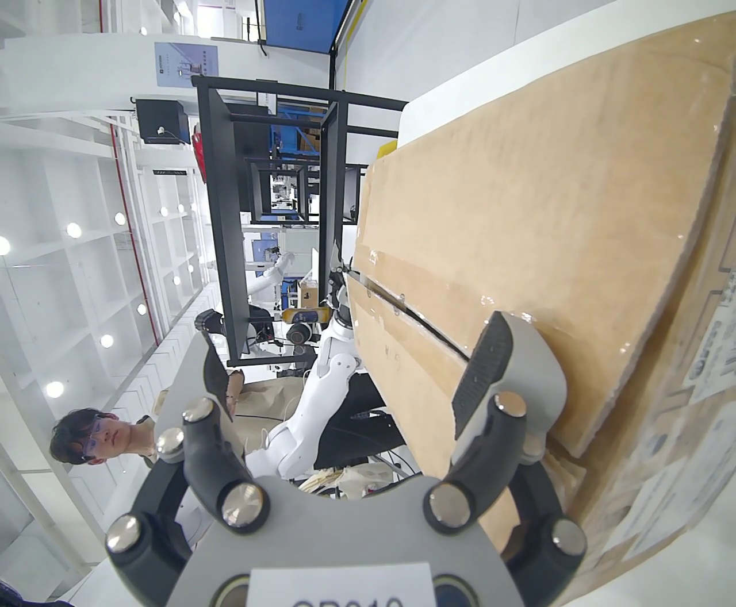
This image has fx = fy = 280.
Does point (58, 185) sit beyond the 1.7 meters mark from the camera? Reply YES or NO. YES.
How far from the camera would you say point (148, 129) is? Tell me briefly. In this image, the depth of point (148, 129) is roughly 2.97 meters.
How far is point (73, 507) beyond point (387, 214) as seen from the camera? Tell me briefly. Point (73, 507) is farther from the camera than point (387, 214) by 2.36 meters.
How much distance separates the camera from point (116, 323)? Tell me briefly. Relative to the camera, point (116, 323) sits at a depth of 3.92 meters.
